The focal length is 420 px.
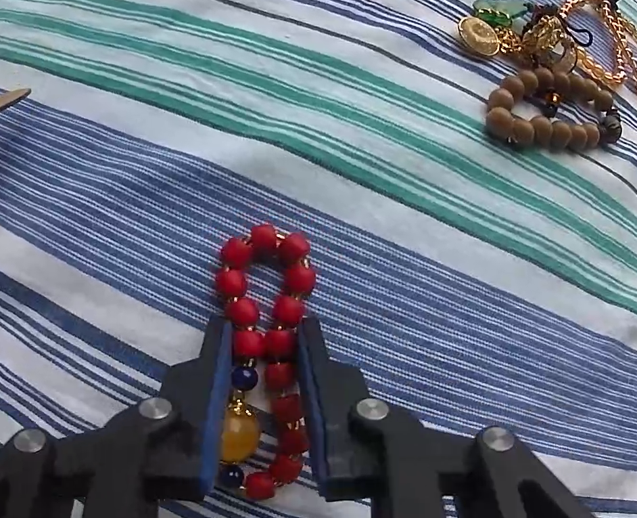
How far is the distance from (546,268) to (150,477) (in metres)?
0.163

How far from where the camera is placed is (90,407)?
0.123 m

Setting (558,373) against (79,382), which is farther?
(558,373)

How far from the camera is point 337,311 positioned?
14.3cm

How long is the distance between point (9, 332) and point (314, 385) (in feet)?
0.376

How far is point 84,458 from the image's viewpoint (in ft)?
0.203

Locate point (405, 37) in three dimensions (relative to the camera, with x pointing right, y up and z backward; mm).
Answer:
(42, 98, -167)

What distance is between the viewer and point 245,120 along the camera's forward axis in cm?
15.0

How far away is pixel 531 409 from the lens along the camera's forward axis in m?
0.148

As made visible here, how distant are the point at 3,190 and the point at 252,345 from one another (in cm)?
11.7

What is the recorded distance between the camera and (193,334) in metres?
0.134

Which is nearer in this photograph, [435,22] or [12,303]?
[12,303]

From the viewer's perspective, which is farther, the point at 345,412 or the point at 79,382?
the point at 79,382

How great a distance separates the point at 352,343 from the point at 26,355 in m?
0.118

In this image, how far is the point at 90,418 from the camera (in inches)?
4.84

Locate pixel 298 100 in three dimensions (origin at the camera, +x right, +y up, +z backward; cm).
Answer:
(-0.7, 6.2, -15.5)

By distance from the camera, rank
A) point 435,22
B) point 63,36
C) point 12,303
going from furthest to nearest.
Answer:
point 435,22, point 63,36, point 12,303

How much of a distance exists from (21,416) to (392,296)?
145mm

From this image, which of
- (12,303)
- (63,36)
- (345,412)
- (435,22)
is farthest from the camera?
(435,22)

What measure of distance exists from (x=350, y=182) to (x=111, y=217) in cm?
8.8

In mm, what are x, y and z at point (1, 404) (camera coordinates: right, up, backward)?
(-116, -59, -116)

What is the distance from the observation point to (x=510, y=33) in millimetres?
176

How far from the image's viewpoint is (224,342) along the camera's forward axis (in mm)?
110
